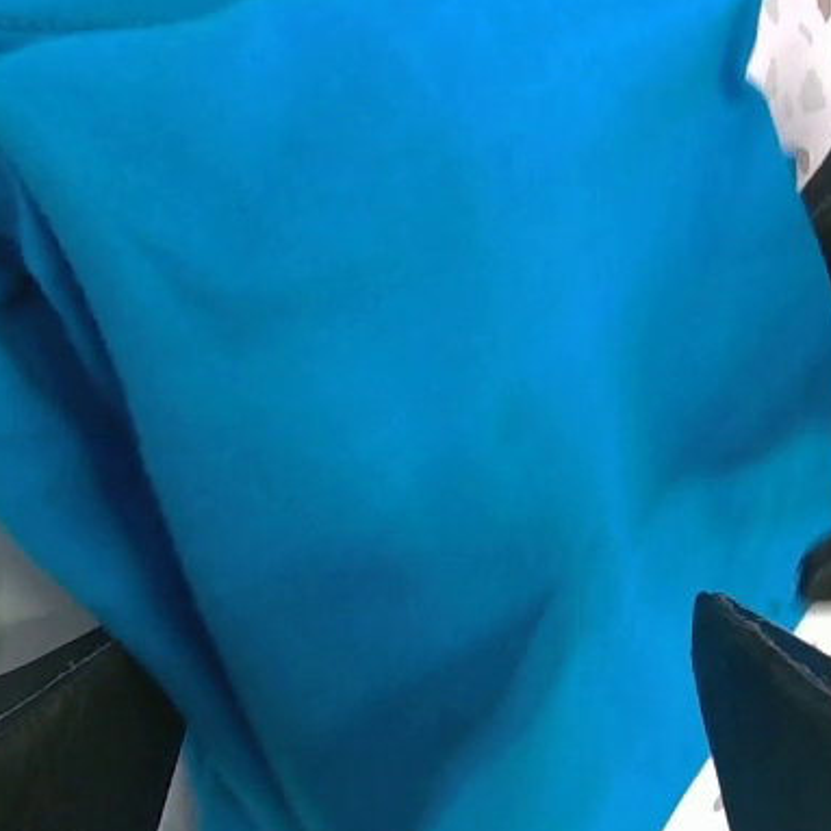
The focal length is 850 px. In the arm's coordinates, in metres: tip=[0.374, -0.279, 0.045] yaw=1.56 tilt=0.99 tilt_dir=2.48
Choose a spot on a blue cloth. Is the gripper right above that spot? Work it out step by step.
Blue cloth: pixel (356, 300)
Where the gripper would land: (442, 610)
Offset right in the image: about -0.021 m
Offset up in the image: about 0.052 m
Image right, in the arm's axes = (cos(yaw), sin(yaw)) = (cos(1.56), sin(1.56)) = (0.011, 1.000)
Image up, in the arm's axes = (-sin(yaw), cos(yaw)) = (-1.000, 0.011)
Move = offset right * image right + offset up * image up = -0.021 * (0.011, 1.000) + 0.052 * (-1.000, 0.011) = (-0.052, -0.020) m
New position = tip + move = (0.374, -0.279) + (-0.052, -0.020) = (0.322, -0.299) m
Length of the move = sqrt((-0.052)^2 + (-0.020)^2) = 0.056 m
Lined up (within 0.02 m)? 0.056 >= 0.02, so no
